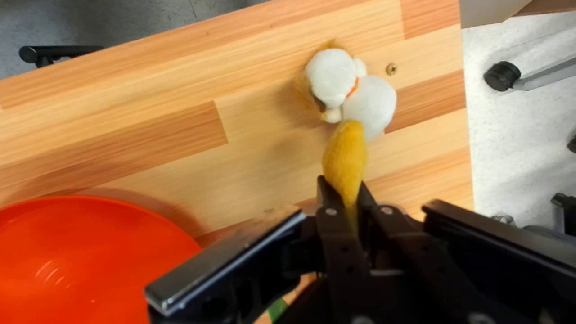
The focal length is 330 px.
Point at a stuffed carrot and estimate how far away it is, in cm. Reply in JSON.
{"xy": [345, 155], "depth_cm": 16.0}
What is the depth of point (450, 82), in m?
0.24
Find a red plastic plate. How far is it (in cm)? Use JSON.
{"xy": [85, 257], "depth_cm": 23.2}
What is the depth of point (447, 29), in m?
0.22
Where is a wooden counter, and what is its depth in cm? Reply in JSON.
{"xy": [252, 180], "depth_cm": 23.7}
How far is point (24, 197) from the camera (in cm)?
21.3
